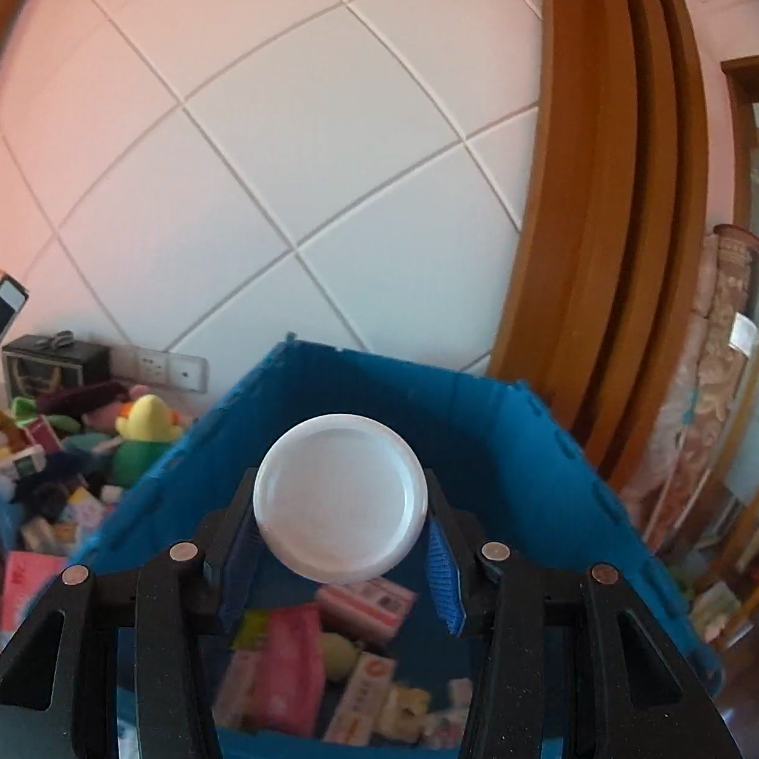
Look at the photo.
### If I flick the open blue bin at (521, 451) sideways toward whichever left-or-right border of the image is farthest, does it go left or right?
(A) right
(B) left
B

### Counting pixel columns from the left edge, does the open blue bin at (521, 451) come before the middle column?
(A) no
(B) yes
A

